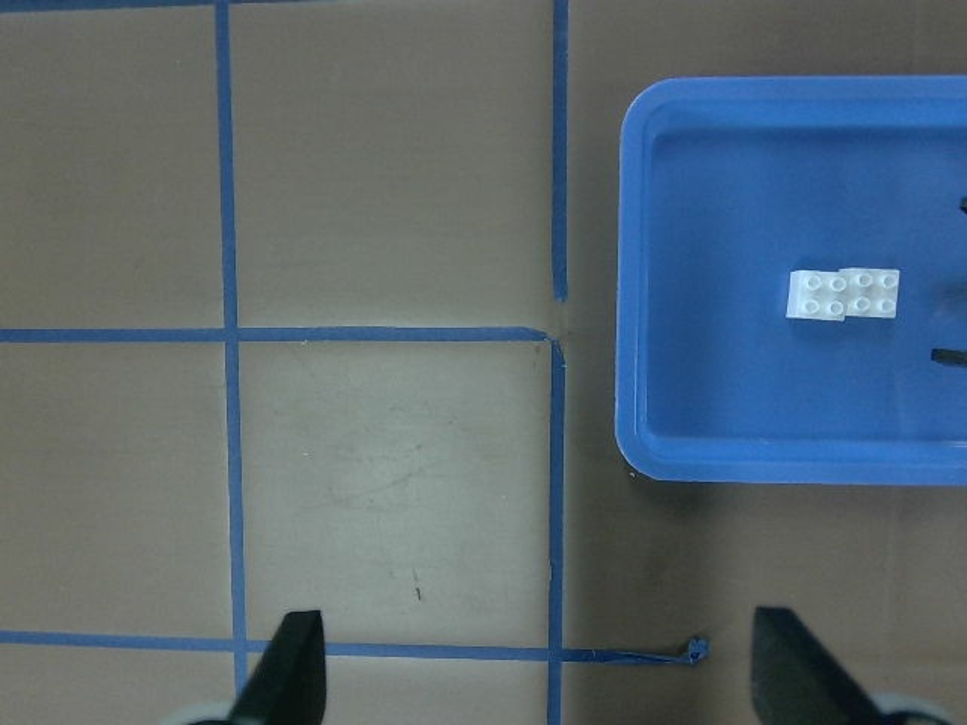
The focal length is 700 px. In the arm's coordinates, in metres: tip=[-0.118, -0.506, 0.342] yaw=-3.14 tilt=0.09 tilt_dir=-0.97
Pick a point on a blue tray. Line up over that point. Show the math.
Blue tray: pixel (757, 180)
Where the gripper would land: (534, 425)
Offset right in the image: about 0.158 m
Offset up in the image: about 0.171 m
Image right, in the arm's axes = (cos(yaw), sin(yaw)) = (cos(-3.14), sin(-3.14)) = (-1.000, -0.002)
Image up, in the arm's axes = (-sin(yaw), cos(yaw)) = (0.002, -1.000)
Move = offset right * image right + offset up * image up = 0.158 * (-1.000, -0.002) + 0.171 * (0.002, -1.000) = (-0.158, -0.171) m
Target = tip + move = (-0.118, -0.506) + (-0.158, -0.171) = (-0.276, -0.677) m
Distance to move = sqrt((-0.158)^2 + (-0.171)^2) = 0.233 m
Lined up before moving (within 0.02 m)? 0.233 >= 0.02, so no
